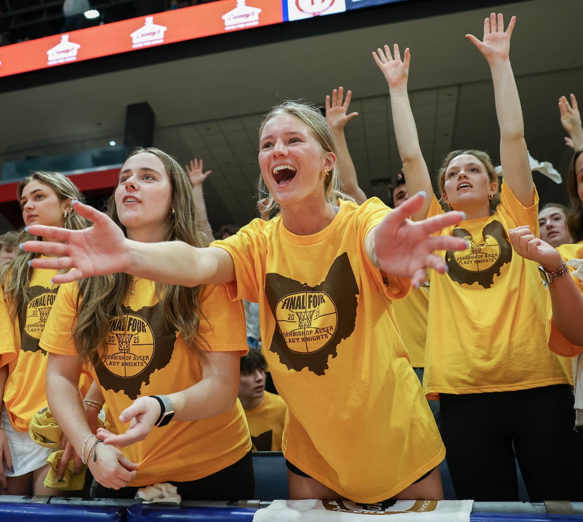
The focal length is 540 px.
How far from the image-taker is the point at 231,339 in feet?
4.95

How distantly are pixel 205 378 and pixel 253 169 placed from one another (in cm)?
782

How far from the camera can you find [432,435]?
1.38 meters

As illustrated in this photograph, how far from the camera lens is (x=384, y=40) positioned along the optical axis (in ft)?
20.0

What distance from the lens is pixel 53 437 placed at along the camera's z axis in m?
1.64

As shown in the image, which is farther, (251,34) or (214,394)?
(251,34)

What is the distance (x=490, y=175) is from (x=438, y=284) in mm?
560

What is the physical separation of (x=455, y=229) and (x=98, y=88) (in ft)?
21.0

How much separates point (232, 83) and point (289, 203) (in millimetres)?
5967

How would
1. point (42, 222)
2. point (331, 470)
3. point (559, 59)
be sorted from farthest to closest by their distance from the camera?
point (559, 59) → point (42, 222) → point (331, 470)

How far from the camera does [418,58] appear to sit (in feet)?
21.5

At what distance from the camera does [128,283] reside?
5.32 ft

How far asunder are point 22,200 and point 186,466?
1.48 m

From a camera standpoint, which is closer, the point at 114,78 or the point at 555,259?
the point at 555,259

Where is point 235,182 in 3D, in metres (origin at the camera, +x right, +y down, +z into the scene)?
(-0.98, -1.38, 9.47)

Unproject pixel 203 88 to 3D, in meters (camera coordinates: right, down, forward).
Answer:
(-1.16, -2.27, 7.10)

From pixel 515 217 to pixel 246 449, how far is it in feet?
4.17

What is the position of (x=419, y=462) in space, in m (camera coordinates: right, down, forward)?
(0.32, 0.50, 1.35)

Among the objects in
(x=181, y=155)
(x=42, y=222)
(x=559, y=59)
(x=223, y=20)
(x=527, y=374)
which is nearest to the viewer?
(x=527, y=374)

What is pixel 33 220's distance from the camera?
223cm

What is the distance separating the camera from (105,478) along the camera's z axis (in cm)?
135

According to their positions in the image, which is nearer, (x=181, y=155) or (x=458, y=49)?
(x=458, y=49)

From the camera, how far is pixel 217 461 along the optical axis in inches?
60.9
